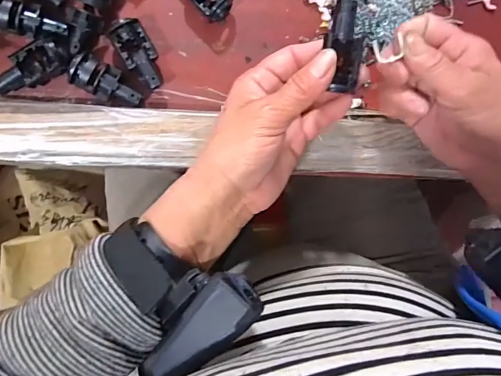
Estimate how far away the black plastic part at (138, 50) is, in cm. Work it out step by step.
Opposite edges: (118, 20), (158, 88)
Real size ≈ 6.0 cm
Apparent size = √((158 - 118)² + (88 - 20)²) = 79 px
Focal length ≈ 390 px
Distance from the camera = focal length × real size / apparent size = 390 × 6.0 / 79 = 29.6 cm
